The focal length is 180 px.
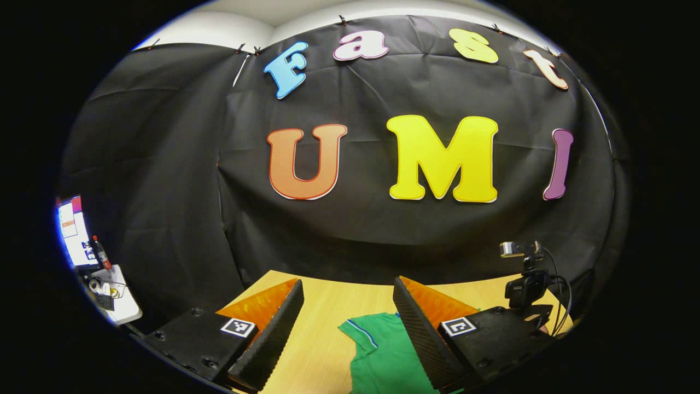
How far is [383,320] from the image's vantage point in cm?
33.9

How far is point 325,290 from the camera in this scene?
0.476m

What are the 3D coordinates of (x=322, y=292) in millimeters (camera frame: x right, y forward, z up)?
(-81, 468, -329)

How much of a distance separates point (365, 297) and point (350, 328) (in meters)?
0.134

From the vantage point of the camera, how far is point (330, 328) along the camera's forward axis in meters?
0.321

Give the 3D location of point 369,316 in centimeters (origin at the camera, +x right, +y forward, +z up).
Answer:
(5.5, 36.0, -34.9)

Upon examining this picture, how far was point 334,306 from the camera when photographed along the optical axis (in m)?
0.409

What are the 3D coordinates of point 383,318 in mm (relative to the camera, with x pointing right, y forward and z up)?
(88, 348, -352)

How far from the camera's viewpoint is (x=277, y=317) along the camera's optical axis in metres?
0.075

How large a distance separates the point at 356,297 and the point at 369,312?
0.072m

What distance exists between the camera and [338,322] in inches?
13.52

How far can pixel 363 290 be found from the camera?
1.556ft

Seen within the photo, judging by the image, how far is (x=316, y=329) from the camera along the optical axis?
12.35 inches

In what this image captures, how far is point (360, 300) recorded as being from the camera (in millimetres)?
432
